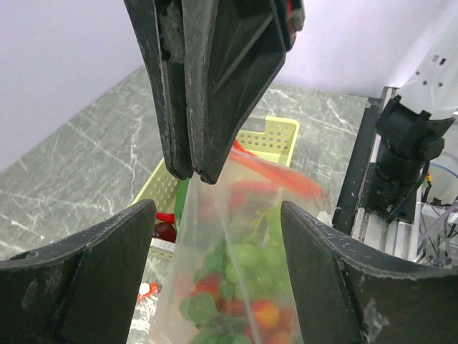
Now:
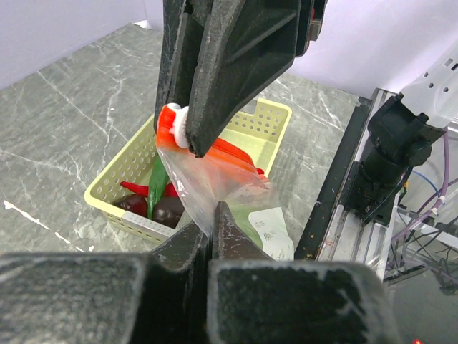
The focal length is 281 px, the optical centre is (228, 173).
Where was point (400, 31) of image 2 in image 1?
[397, 29]
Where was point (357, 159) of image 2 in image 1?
[373, 160]
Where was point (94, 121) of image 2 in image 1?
[120, 159]
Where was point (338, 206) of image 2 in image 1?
[359, 209]
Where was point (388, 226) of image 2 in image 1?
[414, 223]
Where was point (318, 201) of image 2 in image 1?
[338, 207]
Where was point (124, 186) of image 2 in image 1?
hidden
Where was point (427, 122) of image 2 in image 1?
[431, 118]
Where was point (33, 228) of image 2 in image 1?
hidden
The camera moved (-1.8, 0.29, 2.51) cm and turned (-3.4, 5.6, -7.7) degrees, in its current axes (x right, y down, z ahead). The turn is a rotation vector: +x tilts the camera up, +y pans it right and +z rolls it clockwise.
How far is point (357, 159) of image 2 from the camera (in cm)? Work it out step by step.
Same point in image 1: (373, 160)
Lens distortion: small
With the camera's turn undone = (373, 160) rotated by (3.4, -5.6, 7.7) degrees = (342, 161)
Shift in x = 342 - 357 = -15 px
Pixels from centre = 342 - 228 = 114 px
Depth = (focal length * move right - pixels from centre * move ahead) / shift = (281 * (-1.8) - 114 * 2.51) / (-15) = (-505.8 - 286.14) / (-15) = -791.94 / (-15) = 52.8 cm
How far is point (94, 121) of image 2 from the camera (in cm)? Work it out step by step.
Same point in image 1: (120, 159)
Lens distortion: small
With the camera's turn undone = (120, 159) rotated by (3.4, -5.6, 7.7) degrees = (91, 124)
Shift in x = 91 - 94 = -3 px, too small to triangulate
Depth by eye: about 56.2 cm
